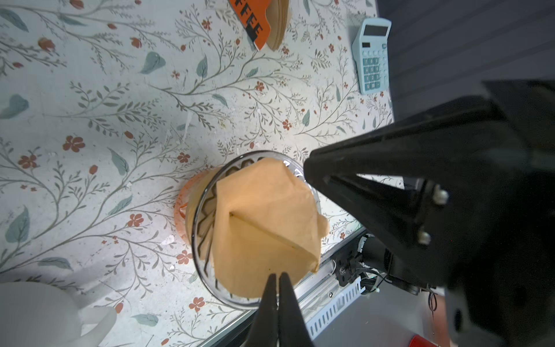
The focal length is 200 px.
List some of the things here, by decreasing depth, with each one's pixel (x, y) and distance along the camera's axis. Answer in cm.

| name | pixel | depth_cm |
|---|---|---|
| light blue calculator | [369, 46] | 45.2 |
| clear glass bowl | [202, 234] | 12.7 |

